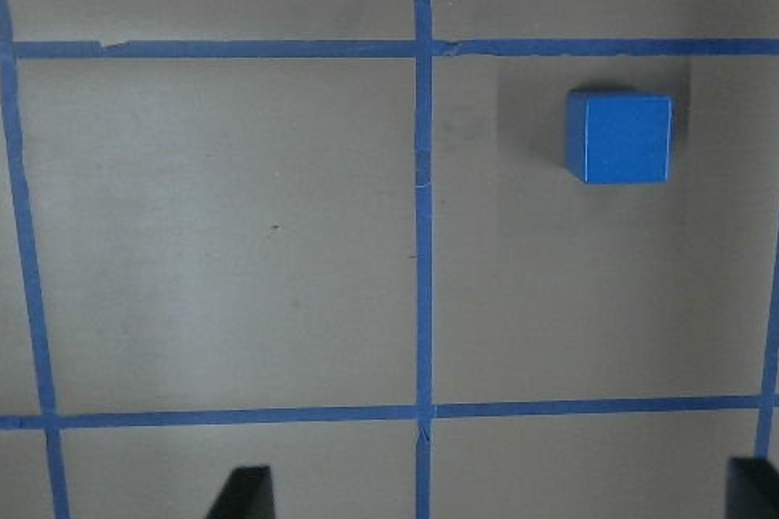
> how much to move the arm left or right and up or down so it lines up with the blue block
Right by 86mm; up by 76mm.
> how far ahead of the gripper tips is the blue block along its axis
265mm.
